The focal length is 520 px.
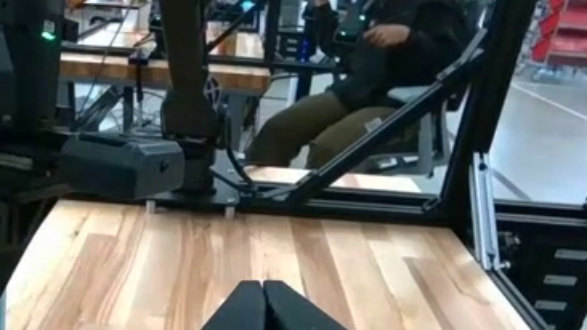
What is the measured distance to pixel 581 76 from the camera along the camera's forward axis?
626.7cm

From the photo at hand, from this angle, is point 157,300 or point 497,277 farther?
point 497,277

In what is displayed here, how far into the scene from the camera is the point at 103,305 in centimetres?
48.8

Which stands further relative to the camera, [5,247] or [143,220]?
[143,220]

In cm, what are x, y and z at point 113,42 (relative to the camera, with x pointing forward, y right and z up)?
(194.2, -68.6, 46.6)

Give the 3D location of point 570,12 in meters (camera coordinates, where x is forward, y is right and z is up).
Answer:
(5.835, 2.752, 1.523)

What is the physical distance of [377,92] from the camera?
200.9 centimetres

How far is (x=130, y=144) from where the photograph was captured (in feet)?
0.675

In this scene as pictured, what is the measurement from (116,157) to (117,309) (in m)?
0.335

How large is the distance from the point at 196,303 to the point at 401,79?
1613mm

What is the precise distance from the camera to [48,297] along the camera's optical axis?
19.09 inches

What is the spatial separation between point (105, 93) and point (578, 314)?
1.965 meters

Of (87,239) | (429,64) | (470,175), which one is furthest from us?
(429,64)

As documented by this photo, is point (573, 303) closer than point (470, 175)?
No

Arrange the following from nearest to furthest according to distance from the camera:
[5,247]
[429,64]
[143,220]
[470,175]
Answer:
[5,247] → [143,220] → [470,175] → [429,64]

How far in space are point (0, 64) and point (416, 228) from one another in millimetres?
636

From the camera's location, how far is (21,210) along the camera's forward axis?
238 millimetres

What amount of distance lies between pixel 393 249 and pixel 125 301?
35.3 centimetres

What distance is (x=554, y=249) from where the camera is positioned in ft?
2.604

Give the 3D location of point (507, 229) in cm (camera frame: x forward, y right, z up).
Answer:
(78.1, 30.1, -9.5)

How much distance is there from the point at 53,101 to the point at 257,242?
440 mm

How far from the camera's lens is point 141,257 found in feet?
1.913

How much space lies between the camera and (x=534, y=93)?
568.9 centimetres
